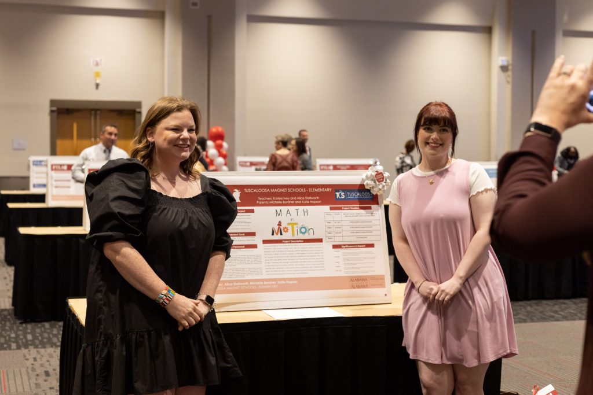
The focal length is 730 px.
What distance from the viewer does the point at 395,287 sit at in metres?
3.80

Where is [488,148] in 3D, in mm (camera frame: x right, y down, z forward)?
(4234, -1073, 16109)

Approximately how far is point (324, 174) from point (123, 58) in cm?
1195

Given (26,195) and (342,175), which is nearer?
(342,175)

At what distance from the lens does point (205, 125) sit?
14.3 meters

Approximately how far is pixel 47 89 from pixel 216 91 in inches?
129

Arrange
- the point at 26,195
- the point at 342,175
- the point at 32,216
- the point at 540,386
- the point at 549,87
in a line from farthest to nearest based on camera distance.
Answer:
the point at 26,195, the point at 32,216, the point at 540,386, the point at 342,175, the point at 549,87

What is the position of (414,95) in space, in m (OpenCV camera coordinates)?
(2.56, -2.21, 15.81)

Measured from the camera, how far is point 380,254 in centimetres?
333

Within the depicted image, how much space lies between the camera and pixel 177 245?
232cm

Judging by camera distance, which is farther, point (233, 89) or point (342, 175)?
point (233, 89)

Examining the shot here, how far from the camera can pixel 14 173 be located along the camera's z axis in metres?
14.2

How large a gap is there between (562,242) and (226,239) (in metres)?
1.67

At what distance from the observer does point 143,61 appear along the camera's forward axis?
14516 mm

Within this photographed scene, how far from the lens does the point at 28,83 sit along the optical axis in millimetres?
14055

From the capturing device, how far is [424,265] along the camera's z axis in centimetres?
272

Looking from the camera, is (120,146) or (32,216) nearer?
(32,216)

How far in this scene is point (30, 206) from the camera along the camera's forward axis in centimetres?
844

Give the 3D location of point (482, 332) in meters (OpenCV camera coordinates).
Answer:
(0.67, 0.49, 2.63)

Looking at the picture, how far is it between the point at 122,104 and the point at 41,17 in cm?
223

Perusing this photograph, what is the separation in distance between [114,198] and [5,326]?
383cm

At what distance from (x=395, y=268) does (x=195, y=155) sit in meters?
4.49

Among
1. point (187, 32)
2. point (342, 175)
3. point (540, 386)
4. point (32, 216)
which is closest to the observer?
point (342, 175)
